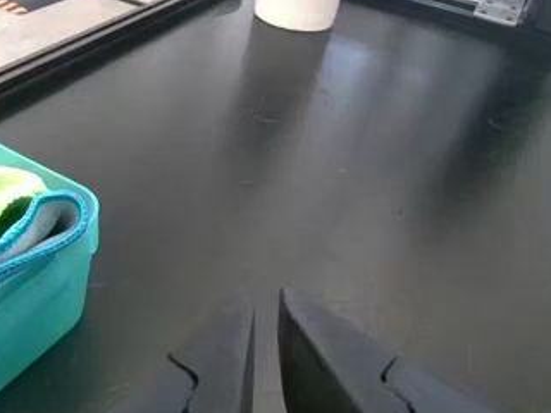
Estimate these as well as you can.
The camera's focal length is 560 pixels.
How far do you reckon the surface at (402, 369) is from the surface at (470, 308) in inches? Answer: 10.6
Tell me how far into the scene the surface at (402, 226) sits, measured from the camera. Measure in inches. Answer: 14.7
Give me the depth of the surface at (402, 369). Measure in inches. Answer: 2.9
